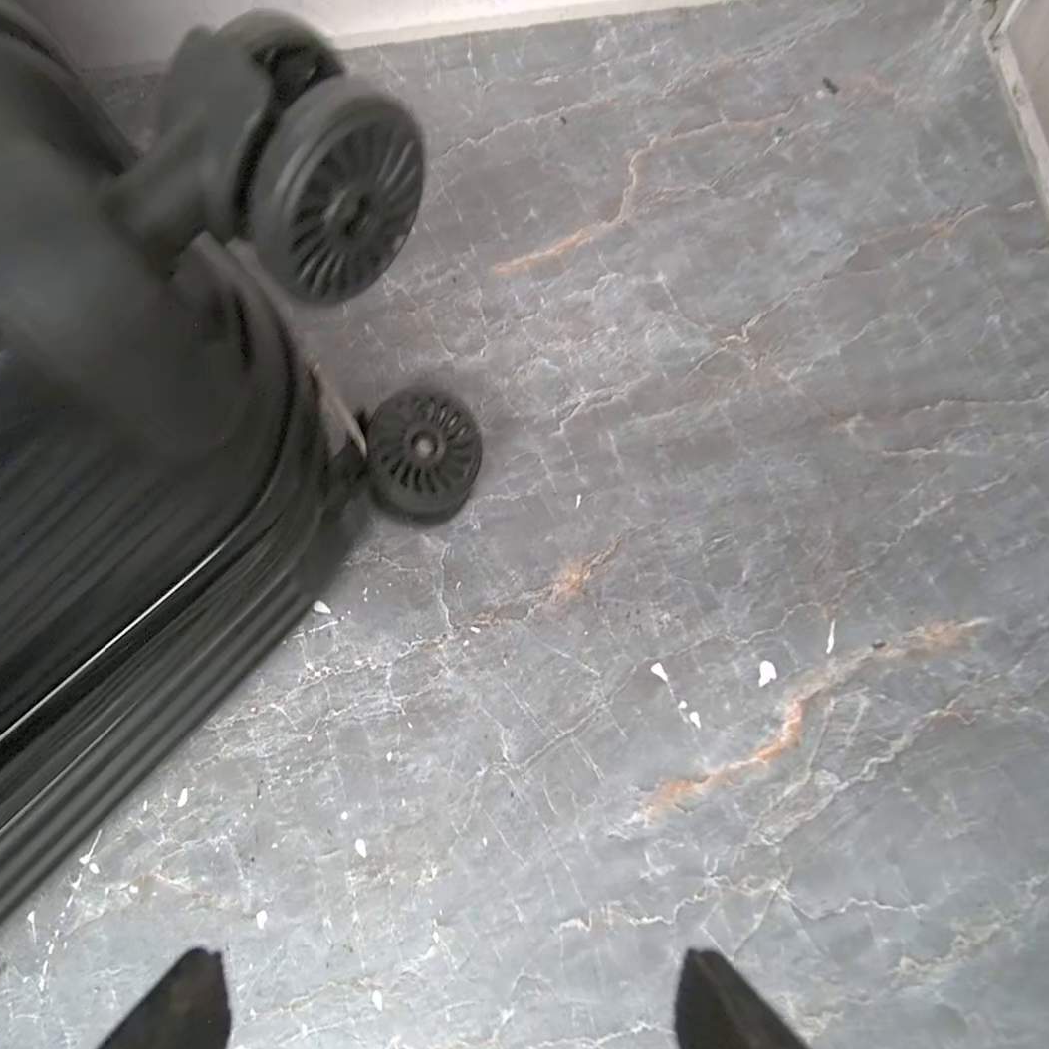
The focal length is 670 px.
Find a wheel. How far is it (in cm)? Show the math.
Pixel: (425, 436)
Opposite edges: (422, 388), (425, 521)
Span in pixels = √((425 − 422)² + (521 − 388)²) = 133 px
True span ≈ 6.8 cm
Depth = focal length × true span ÷ span in pixels = 670 × 6.8 ÷ 133 = 34.3 cm
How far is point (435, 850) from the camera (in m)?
0.29
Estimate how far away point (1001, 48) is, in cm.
40.0
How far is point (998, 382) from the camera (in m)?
0.33
